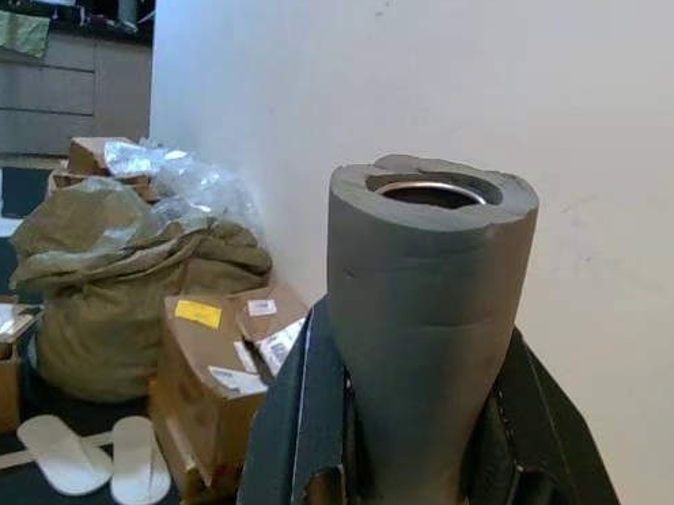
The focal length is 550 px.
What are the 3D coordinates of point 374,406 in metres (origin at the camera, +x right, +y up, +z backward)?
(0.005, -0.020, -0.073)

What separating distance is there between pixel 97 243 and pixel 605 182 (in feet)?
3.44

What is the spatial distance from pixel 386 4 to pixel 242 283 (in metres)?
0.70

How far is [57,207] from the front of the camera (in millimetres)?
1223

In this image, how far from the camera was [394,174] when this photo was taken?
74 millimetres

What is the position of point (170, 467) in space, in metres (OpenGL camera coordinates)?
(-0.328, -0.424, -1.115)

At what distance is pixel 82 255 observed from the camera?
1.17 metres

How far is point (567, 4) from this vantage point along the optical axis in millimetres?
664

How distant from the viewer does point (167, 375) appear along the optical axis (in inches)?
45.06

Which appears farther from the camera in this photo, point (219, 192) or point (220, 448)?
point (219, 192)

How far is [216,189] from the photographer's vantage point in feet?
4.61

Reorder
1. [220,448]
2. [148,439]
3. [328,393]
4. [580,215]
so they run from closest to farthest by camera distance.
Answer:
[328,393] → [580,215] → [220,448] → [148,439]

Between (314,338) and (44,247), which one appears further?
(44,247)

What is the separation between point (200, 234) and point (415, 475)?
1202 mm

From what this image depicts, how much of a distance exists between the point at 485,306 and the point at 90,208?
52.11 inches

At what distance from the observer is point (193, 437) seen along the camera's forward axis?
3.421 ft

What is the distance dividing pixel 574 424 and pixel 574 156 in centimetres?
67.1

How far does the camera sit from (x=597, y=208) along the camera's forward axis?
65.0cm

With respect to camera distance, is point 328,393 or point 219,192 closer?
point 328,393

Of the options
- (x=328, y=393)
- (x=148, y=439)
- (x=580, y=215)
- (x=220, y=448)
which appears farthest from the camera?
(x=148, y=439)

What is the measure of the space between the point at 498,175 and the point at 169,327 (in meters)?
1.11

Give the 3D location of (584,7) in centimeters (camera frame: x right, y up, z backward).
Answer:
(30.1, 29.8, -64.5)

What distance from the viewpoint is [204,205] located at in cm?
135.0
